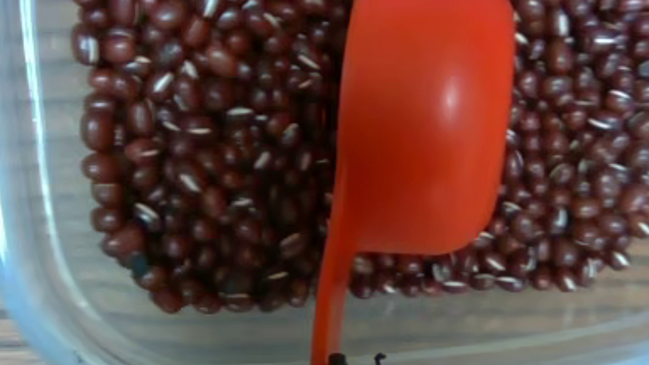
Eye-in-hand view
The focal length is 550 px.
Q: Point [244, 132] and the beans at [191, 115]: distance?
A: 0.6 inches
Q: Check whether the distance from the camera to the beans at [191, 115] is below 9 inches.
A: Yes
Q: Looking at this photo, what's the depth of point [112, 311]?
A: 6.4 inches
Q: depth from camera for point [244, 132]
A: 5.8 inches
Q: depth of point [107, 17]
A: 5.7 inches
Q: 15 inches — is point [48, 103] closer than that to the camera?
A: Yes
